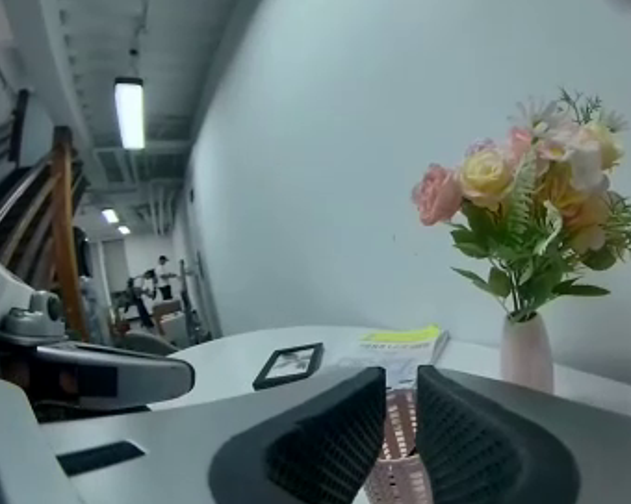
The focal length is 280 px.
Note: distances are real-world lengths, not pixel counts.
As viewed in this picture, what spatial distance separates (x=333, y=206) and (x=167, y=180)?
4.331 metres

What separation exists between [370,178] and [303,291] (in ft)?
1.823

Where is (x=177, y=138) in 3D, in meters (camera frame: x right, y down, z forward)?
(-1.708, -1.308, 3.235)

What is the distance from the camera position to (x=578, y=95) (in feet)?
0.743

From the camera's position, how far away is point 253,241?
1494 millimetres

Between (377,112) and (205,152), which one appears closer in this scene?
(377,112)

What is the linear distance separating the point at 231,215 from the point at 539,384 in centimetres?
183.5

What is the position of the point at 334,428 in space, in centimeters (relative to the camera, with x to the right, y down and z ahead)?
(0.3, 4.9, 7.3)

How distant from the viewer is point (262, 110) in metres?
1.164

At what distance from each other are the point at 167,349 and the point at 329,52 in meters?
1.226

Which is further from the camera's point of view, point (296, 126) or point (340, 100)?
point (296, 126)

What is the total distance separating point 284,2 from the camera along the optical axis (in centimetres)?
90.4

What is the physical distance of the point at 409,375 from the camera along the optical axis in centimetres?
39.5

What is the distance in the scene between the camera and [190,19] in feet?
5.260

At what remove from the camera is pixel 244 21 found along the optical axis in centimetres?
135.3

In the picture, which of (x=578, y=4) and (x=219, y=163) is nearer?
(x=578, y=4)

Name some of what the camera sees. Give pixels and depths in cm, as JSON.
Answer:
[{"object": "holder", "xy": [398, 484], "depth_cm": 16.2}]

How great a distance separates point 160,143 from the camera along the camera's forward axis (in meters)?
3.169
